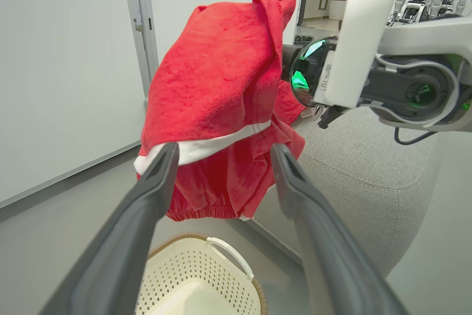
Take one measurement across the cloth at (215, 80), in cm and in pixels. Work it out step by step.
True size ≈ 17.0 cm
Endpoints: (212, 4), (222, 218)
Apparent size = √((222 - 212)² + (218 - 4)²) = 214 px
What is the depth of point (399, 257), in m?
0.380
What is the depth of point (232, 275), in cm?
44.4
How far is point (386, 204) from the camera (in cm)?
35.2
